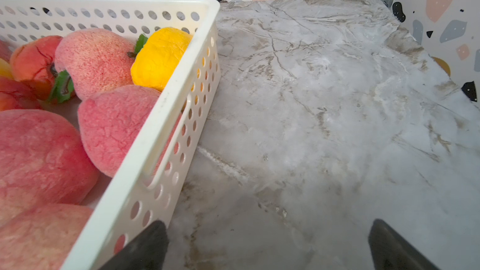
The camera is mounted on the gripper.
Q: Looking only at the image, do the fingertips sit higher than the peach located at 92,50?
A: Nope.
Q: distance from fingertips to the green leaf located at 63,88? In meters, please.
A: Approximately 0.224 meters.
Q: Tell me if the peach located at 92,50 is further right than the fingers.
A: Nope.
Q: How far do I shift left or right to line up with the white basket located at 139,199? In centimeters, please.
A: I'd say 6.4 centimeters to the left.
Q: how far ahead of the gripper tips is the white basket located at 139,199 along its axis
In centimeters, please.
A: The white basket located at 139,199: 1.1 centimeters.
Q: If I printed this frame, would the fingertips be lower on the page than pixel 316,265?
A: Nope.
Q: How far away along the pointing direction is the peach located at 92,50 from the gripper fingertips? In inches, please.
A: The peach located at 92,50 is 4.8 inches ahead.
